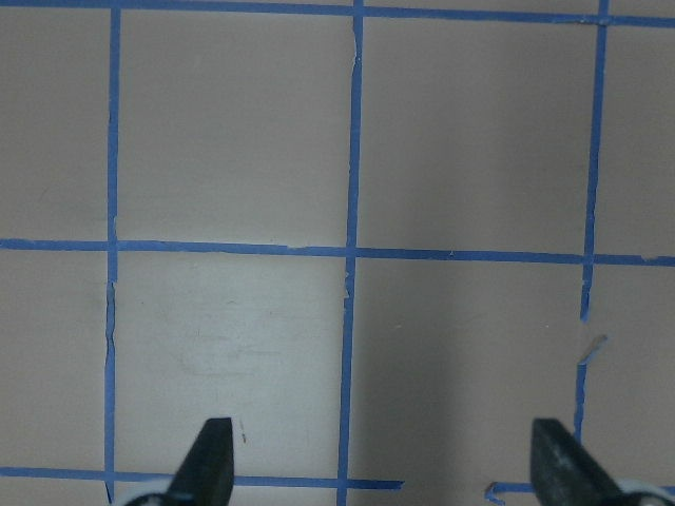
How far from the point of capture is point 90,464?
50.5cm

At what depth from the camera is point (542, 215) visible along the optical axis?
496 mm

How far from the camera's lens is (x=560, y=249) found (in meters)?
0.497

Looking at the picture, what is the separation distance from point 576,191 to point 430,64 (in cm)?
19.4

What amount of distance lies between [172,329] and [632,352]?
473 millimetres

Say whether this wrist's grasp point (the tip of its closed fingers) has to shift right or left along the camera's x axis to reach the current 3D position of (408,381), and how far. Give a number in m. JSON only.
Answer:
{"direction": "right", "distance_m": 0.058}

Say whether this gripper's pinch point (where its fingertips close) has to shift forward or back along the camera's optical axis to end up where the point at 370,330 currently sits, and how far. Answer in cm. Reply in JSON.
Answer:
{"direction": "forward", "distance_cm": 34.0}

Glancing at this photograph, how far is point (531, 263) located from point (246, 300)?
0.292 m

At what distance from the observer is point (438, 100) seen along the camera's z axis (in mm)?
490

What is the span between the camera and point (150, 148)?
1.609 ft

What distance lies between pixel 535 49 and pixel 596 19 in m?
0.068

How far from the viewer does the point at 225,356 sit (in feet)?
1.643

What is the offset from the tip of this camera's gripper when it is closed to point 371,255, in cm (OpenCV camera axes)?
(1.9, -5.7, 33.6)

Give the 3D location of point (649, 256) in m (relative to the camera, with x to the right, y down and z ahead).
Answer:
(0.315, 0.002, 0.498)

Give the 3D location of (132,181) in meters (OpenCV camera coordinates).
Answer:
(-0.209, -0.074, 0.492)

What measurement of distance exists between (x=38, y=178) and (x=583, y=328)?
1.883 feet

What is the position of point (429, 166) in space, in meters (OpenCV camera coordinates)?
(0.090, -0.090, 0.493)

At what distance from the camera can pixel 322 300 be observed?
1.635 ft

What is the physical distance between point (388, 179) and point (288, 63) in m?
0.152

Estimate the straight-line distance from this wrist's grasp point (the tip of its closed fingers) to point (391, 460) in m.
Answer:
0.382

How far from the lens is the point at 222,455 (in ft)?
0.436

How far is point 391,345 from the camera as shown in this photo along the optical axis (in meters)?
0.501
